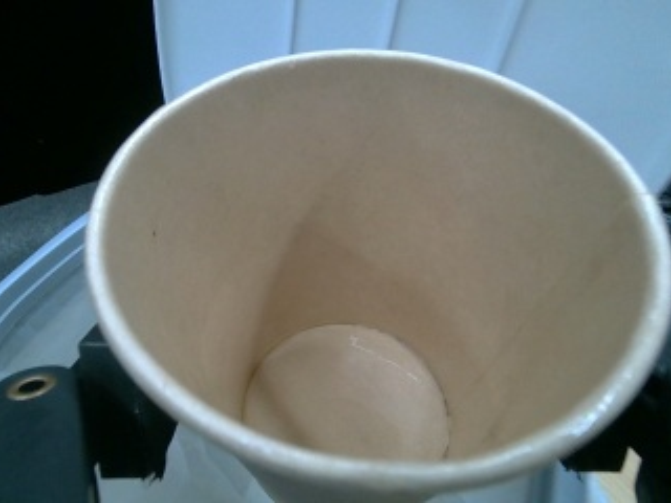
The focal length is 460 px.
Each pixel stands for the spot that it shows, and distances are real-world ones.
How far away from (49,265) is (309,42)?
0.392 ft

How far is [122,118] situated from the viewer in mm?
1301

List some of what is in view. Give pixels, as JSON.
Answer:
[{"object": "cup", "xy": [376, 292]}]

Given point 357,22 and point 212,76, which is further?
point 212,76

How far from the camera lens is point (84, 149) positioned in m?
1.293

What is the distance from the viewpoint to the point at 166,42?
0.540ft

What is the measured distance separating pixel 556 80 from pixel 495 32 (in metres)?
0.022

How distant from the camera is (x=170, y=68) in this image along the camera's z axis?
0.170 m

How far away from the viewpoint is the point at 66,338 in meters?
0.174

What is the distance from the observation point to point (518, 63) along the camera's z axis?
0.131 m

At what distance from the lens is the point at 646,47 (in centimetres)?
11.7

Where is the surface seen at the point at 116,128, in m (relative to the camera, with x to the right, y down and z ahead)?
(-0.653, -0.366, 1.311)

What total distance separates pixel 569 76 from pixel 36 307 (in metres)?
0.184

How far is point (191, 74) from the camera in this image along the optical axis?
169mm

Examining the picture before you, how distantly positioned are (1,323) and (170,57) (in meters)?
0.111

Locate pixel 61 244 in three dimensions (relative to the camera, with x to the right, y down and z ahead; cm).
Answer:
(-10.0, -0.3, 15.9)

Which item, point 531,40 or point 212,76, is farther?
point 212,76
